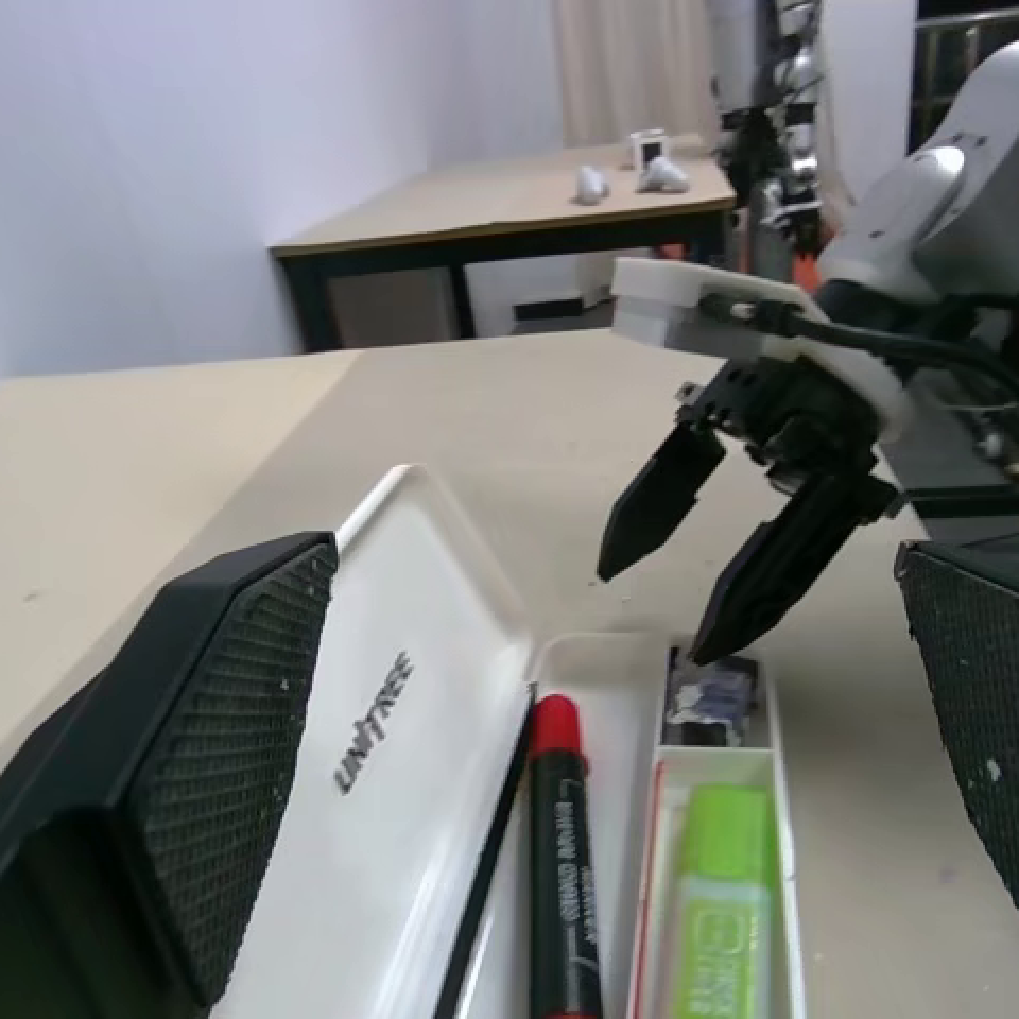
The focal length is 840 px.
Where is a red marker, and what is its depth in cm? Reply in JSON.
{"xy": [565, 956], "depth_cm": 20.6}
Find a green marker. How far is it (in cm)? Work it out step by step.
Location: (720, 977)
Opposite edges: (678, 901), (772, 905)
Size in pixels = √((772 - 678)² + (905 - 901)²) = 94 px
Actual size ≈ 2.4 cm
Distance from the camera = focal length · actual size / size in pixels = 840 · 2.4 / 94 = 21.4 cm
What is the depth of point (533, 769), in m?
0.264
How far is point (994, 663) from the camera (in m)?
0.081
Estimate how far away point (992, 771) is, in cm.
8.2
